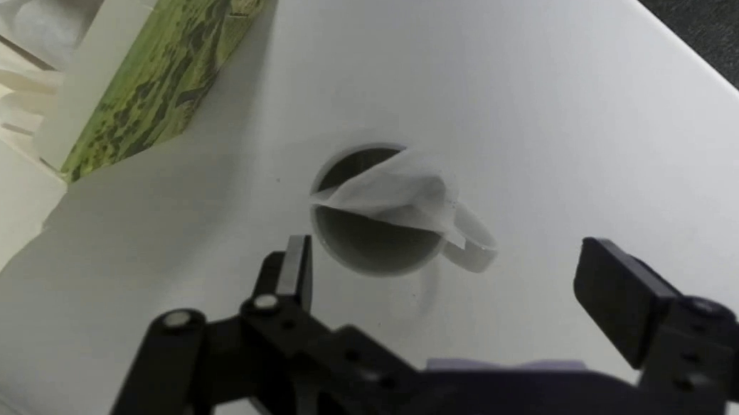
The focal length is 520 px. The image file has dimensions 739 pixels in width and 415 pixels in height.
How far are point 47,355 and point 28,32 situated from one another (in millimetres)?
297

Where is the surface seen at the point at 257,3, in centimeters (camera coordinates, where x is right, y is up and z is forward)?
(-6.7, 12.2, 30.5)

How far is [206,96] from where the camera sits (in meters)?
0.35

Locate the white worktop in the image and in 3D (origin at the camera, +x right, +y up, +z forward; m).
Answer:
[503,81], at (0.084, 0.079, 0.327)

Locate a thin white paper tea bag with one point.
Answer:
[396,187]

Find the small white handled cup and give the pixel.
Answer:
(375,255)

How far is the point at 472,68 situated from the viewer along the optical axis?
32.6cm

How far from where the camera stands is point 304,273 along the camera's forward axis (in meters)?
0.14

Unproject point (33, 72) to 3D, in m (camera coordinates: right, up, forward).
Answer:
(-0.172, 0.070, 0.261)

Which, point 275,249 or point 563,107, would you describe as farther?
point 275,249

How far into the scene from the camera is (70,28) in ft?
0.89

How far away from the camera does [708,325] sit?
11.9 centimetres

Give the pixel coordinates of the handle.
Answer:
[477,243]

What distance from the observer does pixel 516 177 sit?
34.8 centimetres

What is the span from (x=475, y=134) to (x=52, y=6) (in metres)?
0.25

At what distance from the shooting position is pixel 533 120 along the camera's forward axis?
1.095 feet

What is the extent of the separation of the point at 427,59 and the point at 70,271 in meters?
0.32

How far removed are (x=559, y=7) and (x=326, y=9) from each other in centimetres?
14.0

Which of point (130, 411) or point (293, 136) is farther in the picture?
point (293, 136)

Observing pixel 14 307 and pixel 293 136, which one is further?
pixel 14 307

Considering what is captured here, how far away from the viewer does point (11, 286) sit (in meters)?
0.42
